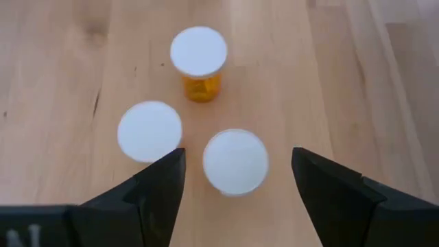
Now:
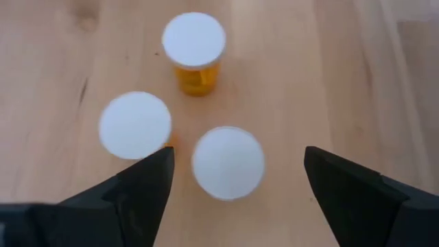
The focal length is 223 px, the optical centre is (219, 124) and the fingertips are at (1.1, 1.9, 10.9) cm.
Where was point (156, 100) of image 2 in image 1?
[167, 109]
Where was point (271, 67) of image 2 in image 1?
[270, 72]
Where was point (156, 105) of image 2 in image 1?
[168, 113]
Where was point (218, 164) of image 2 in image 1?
[227, 163]
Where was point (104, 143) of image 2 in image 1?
[123, 148]
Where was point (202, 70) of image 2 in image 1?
[208, 79]
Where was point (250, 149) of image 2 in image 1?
[255, 149]
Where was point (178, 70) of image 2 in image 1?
[185, 79]
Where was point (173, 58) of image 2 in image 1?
[180, 69]
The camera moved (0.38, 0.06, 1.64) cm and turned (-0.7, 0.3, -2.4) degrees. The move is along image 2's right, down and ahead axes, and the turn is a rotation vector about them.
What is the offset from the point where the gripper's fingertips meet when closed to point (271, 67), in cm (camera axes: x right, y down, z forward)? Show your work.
Same point in image 1: (270, 72)
Lens distortion: small
Without the rotation = (270, 72) rotated by (0.7, -0.3, 2.4) degrees = (271, 71)
Shift in y = 71 - 67 = 4 px, too small to triangulate
Depth by eye ≈ 23.6 cm
Right of the camera = (x - centre x) × depth / focal length = (271 - 219) × 23.6 / 223 = 5.5 cm
Down from the camera = (y - centre y) × depth / focal length = (67 - 124) × 23.6 / 223 = -6.0 cm
From the fingertips = (right, down, depth) - fingertips = (5.5, -6.0, 23.6) - (1.1, 1.9, 10.9) = (4.4, -7.9, 12.7) cm
If I closed now, would that point be between the fingertips? no
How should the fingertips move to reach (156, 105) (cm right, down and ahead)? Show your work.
Same point in image 1: (168, 113)
Lens distortion: small
Without the rotation = (168, 113) rotated by (0.7, -0.3, 2.4) degrees = (167, 108)
Shift in x = 167 - 156 = 11 px
Pixels from centre = 167 - 219 = -52 px
Depth = (focal length × move right - pixels from centre × move ahead) / shift = (223 × 0.38 - (-52) × 1.64) / 11 = (84.74 - (-85.28)) / 11 = 170.02 / 11 = 15.5 cm
Right of the camera = (x - centre x) × depth / focal length = (156 - 219) × 15.5 / 223 = -4.4 cm
Down from the camera = (y - centre y) × depth / focal length = (105 - 124) × 15.5 / 223 = -1.3 cm
From the fingertips = (right, down, depth) - fingertips = (-4.4, -1.3, 15.5) - (1.1, 1.9, 10.9) = (-5.5, -3.2, 4.6) cm
If I closed now, would that point be between the fingertips? no
